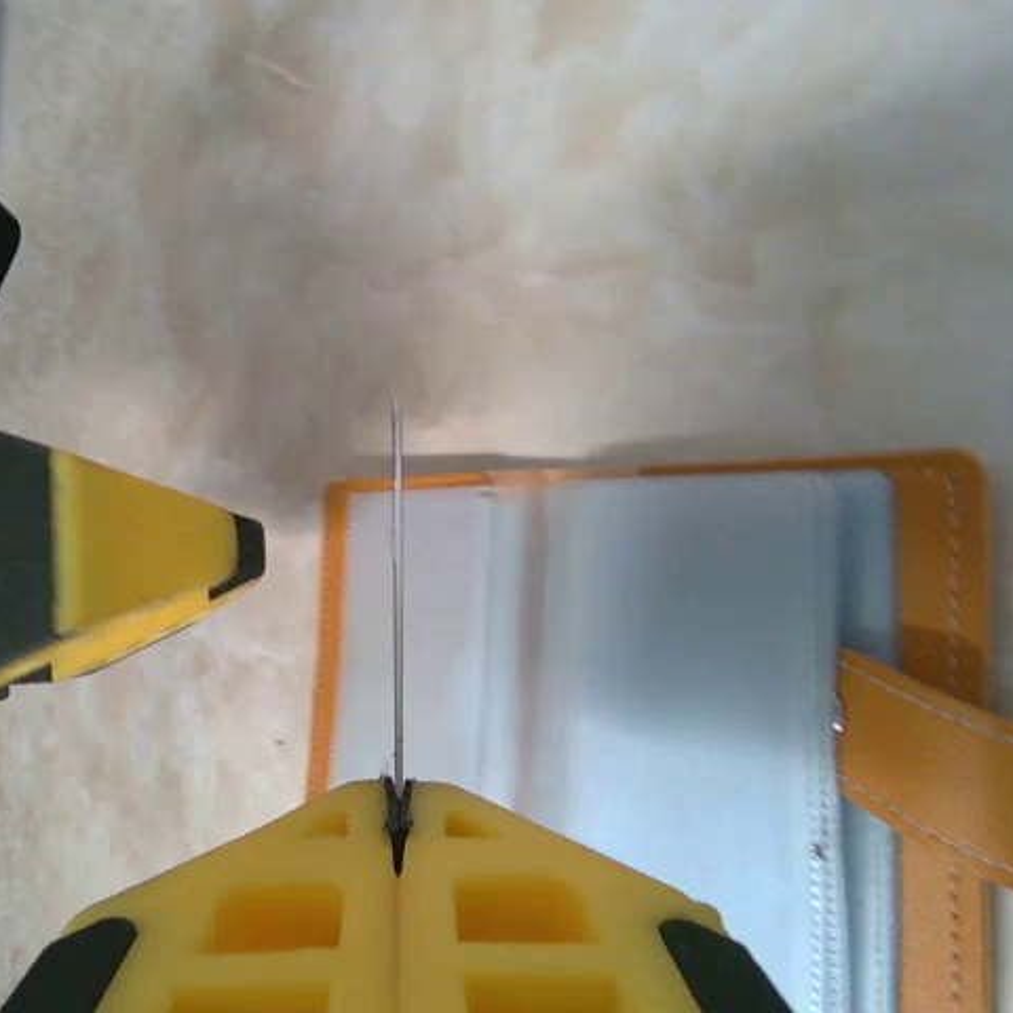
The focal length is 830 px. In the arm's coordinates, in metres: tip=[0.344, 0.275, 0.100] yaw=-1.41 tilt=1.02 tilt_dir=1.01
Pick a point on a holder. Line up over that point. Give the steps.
Holder: at (672, 676)
Where the gripper would land: (732, 764)
Gap right in the picture ≈ -0.010 m
Gap up in the picture ≈ 0.015 m
Picture right, in the arm's axes = (cos(yaw), sin(yaw)) = (cos(-1.41), sin(-1.41)) = (0.160, -0.987)
Picture up, in the arm's axes = (-sin(yaw), cos(yaw)) = (0.987, 0.160)
Move = gap right × picture right + gap up × picture up = -0.010 × (0.160, -0.987) + 0.015 × (0.987, 0.160) = (0.013, 0.012) m
Goal = tip + move = (0.344, 0.275) + (0.013, 0.012) = (0.357, 0.287) m
Distance to move = √(0.013² + 0.012²) = 0.018 m
Lined up already (within 0.02 m)? 0.018 < 0.02, so yes
